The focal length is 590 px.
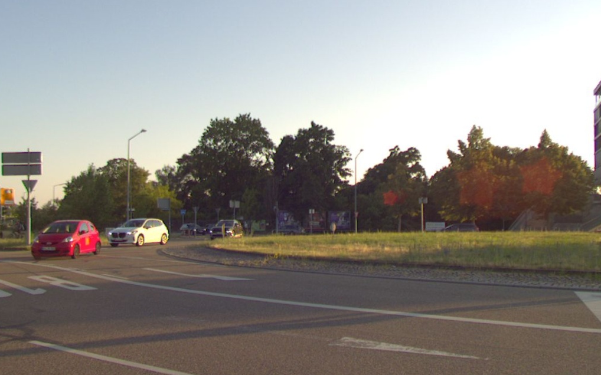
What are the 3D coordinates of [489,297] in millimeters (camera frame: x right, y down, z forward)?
(3298, 1880, 10353)

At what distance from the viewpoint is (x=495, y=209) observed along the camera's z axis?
69506 mm

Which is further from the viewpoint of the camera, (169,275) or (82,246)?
(82,246)

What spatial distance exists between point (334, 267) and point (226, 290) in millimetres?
4612

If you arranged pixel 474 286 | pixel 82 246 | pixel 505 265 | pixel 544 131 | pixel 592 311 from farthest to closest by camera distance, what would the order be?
pixel 544 131, pixel 82 246, pixel 505 265, pixel 474 286, pixel 592 311

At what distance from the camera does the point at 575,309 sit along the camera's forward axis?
8998 millimetres

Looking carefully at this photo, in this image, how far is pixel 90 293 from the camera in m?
11.3

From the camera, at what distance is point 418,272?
14.3 metres

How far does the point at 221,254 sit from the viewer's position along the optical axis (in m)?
22.7

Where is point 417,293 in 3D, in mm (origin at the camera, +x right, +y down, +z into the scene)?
(2139, 1906, 10842)

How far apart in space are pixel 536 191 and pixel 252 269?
61.5m

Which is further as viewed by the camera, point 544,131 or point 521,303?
point 544,131

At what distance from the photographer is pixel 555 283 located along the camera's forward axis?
11.9m

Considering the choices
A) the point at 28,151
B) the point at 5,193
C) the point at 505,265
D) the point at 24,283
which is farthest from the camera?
the point at 5,193

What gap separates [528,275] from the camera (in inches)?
527

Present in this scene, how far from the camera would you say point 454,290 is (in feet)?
36.9

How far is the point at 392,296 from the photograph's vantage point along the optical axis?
10.5 meters

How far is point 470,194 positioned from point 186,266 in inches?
2254

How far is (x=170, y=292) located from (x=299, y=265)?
5.87m

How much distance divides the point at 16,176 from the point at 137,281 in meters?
19.9

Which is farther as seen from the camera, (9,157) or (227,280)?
(9,157)

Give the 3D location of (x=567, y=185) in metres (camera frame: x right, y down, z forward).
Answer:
(31.34, -0.21, 70.07)

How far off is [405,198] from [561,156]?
18553 millimetres
